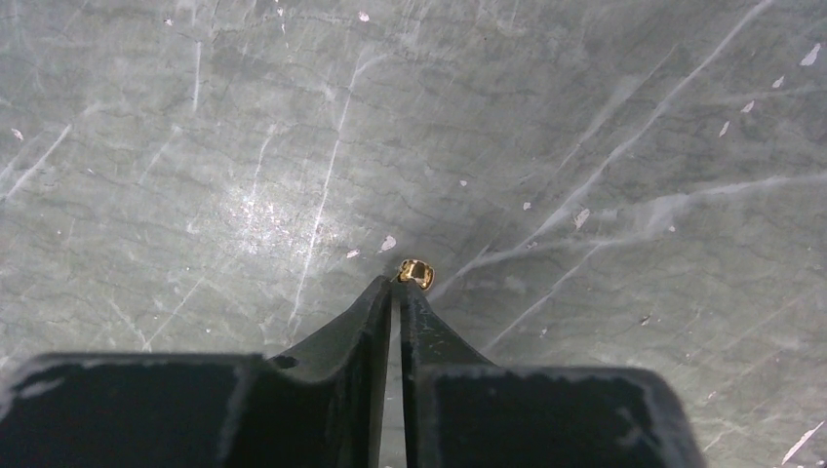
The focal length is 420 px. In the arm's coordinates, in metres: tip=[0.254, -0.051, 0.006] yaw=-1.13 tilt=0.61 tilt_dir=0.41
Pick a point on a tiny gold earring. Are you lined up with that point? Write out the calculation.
Tiny gold earring: at (415, 274)
Spot straight below the gripper: (395, 282)
Offset right in the picture ≈ 0.008 m
Offset up in the picture ≈ 0.004 m
Picture right, in the arm's axes = (cos(yaw), sin(yaw)) = (cos(-1.13), sin(-1.13)) = (0.427, -0.904)
Picture up, in the arm's axes = (-sin(yaw), cos(yaw)) = (0.904, 0.427)
Move = offset right × picture right + offset up × picture up = 0.008 × (0.427, -0.904) + 0.004 × (0.904, 0.427) = (0.007, -0.006) m
New position = tip + move = (0.254, -0.051) + (0.007, -0.006) = (0.261, -0.057) m
Distance to move = √(0.007² + (-0.006)²) = 0.009 m
Lined up (within 0.02 m)? 0.009 < 0.02, so yes
